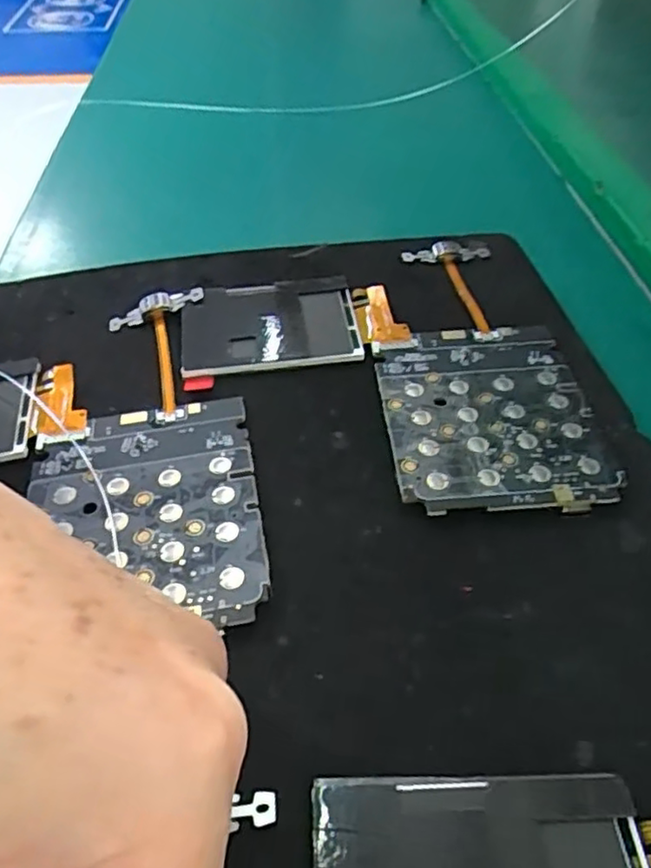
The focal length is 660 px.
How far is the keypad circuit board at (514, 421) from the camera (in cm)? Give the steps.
Edges: (385, 430), (604, 430)
Physical size ≈ 6.7 cm
Apparent size = 604 - 385 = 219 px
Distance from the camera = focal length × physical size / apparent size = 660 × 6.7 / 219 = 20.2 cm
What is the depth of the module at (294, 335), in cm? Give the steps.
Edges: (180, 353), (407, 328)
Physical size ≈ 8.0 cm
Apparent size = √((407 - 180)² + (353 - 328)²) = 228 px
Distance from the camera = focal length × physical size / apparent size = 660 × 8.0 / 228 = 23.2 cm
